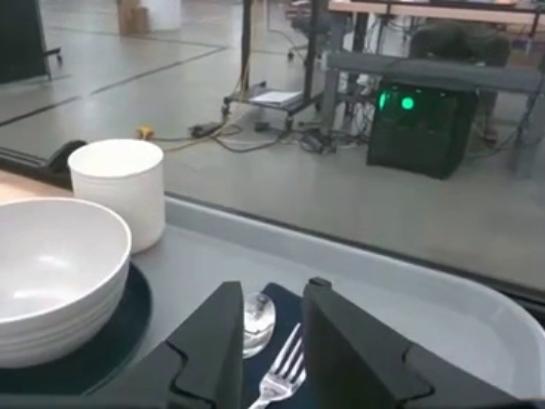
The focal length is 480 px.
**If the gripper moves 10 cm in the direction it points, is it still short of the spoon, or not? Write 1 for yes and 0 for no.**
1

